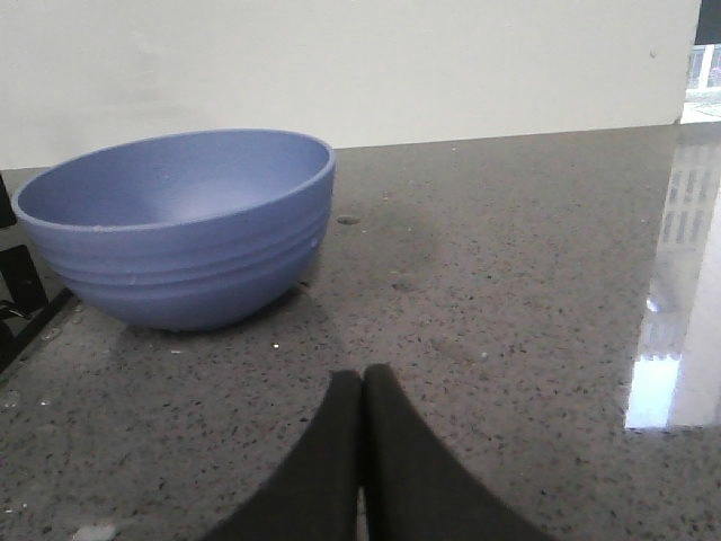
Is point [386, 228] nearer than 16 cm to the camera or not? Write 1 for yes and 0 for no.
0
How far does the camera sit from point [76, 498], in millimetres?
~187 mm
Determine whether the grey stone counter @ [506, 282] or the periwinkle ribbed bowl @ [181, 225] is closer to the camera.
the periwinkle ribbed bowl
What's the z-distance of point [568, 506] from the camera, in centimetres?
~17.2 cm
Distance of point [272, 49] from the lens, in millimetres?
~527 mm
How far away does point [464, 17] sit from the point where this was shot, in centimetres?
~51.5 cm
